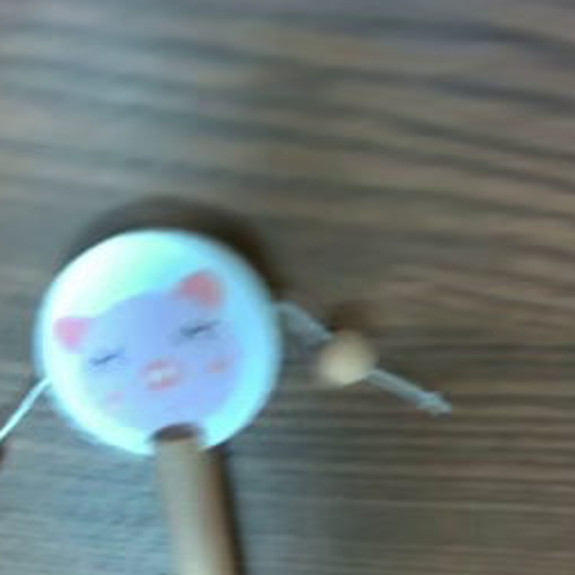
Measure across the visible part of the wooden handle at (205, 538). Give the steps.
True size: about 1.3 cm
Endpoints: (174, 543), (231, 534)
Size in pixels = sqrt((231 - 174)^2 + (543 - 534)^2) = 58 px
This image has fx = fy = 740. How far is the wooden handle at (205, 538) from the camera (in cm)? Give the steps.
Depth = focal length * true size / size in pixels = 740 * 1.3 / 58 = 16.6 cm
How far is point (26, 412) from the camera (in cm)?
17.5
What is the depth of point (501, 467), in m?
0.173
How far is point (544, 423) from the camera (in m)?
0.168
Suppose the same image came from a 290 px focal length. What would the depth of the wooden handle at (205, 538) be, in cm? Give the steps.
Depth = focal length * true size / size in pixels = 290 * 1.3 / 58 = 6.5 cm
